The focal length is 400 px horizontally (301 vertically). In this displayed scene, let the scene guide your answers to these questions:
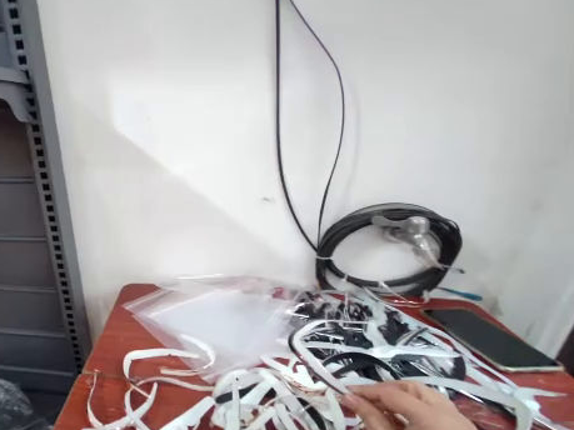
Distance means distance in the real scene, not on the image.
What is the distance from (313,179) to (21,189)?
507 millimetres

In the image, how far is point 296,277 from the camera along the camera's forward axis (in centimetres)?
78.4

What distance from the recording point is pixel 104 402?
425 millimetres

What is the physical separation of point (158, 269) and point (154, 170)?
0.856ft

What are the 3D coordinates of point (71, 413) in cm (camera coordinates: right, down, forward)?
(-23.0, 30.4, 39.0)

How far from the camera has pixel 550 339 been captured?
32.01 inches

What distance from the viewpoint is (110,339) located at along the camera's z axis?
1.765 ft

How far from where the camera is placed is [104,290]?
74.4 cm

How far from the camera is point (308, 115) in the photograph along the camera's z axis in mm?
659

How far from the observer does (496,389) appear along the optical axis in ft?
1.97

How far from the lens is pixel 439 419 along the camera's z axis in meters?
0.36

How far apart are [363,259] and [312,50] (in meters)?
0.45

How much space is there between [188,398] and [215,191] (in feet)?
1.35

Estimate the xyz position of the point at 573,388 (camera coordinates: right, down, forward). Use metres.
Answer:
(0.311, 0.276, 0.640)

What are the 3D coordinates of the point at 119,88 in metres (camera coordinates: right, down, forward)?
(-0.249, -0.267, 0.581)

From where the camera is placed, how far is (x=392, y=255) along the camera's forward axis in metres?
0.80
